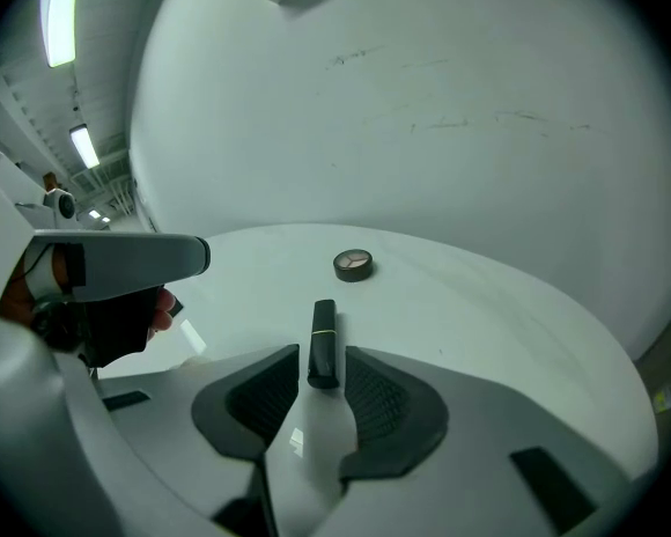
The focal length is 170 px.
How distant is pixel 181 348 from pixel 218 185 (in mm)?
641

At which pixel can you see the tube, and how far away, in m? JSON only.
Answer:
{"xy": [324, 324], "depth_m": 0.132}

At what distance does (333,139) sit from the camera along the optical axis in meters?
0.294

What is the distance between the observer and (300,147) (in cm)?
33.5

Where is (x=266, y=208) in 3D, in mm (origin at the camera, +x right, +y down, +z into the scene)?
(-211, -183, 495)

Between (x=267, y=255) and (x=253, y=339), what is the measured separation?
0.670ft

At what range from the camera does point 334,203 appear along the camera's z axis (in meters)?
0.377

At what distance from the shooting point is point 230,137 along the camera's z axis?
39.8 centimetres

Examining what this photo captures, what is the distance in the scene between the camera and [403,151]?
0.834 ft

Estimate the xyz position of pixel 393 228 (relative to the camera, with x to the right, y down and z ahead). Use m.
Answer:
(0.119, -0.080, 0.342)

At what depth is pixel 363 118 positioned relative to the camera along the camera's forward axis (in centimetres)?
24.8

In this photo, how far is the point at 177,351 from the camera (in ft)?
0.517

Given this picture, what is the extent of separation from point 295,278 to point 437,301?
18.1 cm

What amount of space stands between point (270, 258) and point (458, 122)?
1.298ft

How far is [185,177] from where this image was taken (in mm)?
669

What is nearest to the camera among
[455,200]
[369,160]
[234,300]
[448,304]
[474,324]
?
[474,324]

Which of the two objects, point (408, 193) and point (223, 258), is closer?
point (408, 193)

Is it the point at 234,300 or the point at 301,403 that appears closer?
the point at 301,403
